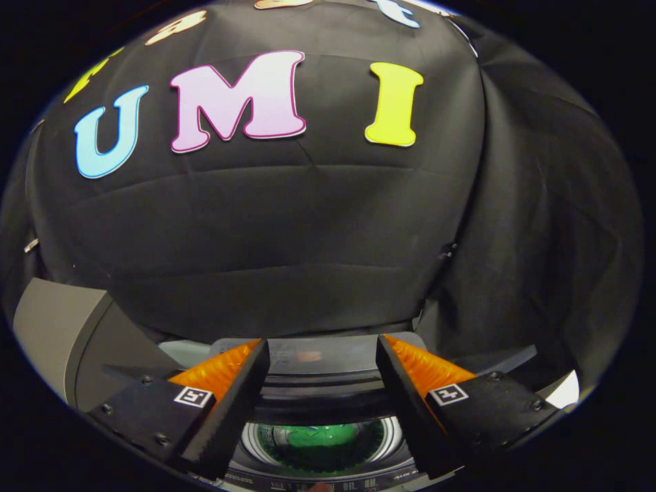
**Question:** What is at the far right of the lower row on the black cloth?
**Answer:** A yellow letter I

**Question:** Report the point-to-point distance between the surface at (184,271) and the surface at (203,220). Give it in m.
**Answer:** 0.25m

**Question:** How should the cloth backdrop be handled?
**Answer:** Gently, without pulling it down

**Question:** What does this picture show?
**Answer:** A wide-angle view past two gripper fingers toward a dark machine with a round opening holding something green, in front of a black cloth with colorful letters.

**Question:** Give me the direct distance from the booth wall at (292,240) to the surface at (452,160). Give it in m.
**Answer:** 0.61m

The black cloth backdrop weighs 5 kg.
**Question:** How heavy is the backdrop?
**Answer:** The backdrop weighs 5 kg.

